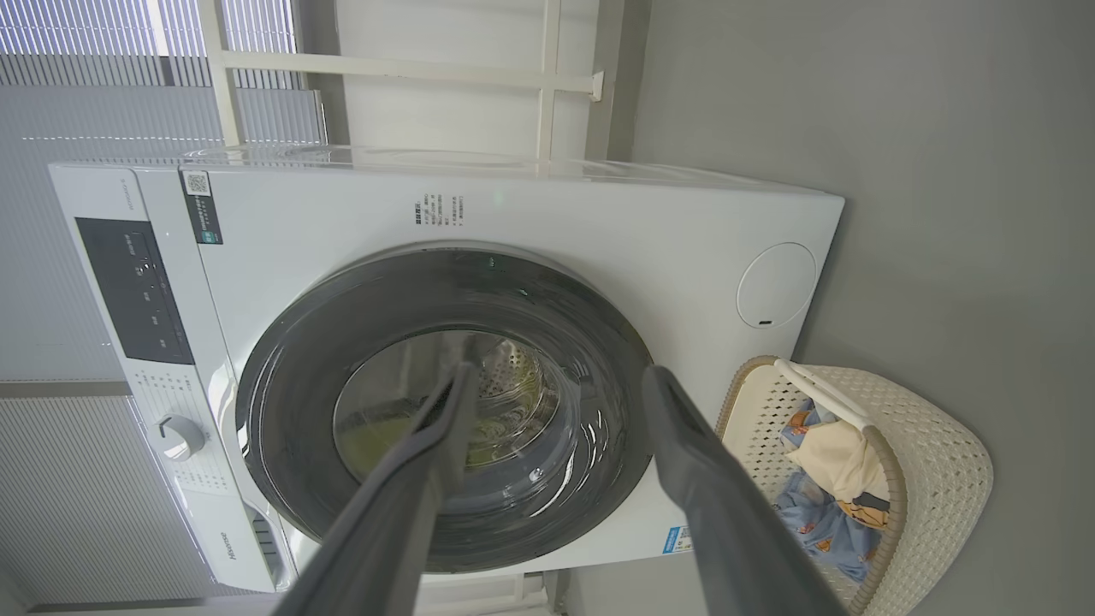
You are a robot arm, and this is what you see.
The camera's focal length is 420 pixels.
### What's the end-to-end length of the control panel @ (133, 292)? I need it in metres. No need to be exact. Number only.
0.14

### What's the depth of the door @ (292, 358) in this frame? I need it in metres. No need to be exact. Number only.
0.39

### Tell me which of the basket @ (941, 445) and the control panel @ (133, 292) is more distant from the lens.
control panel

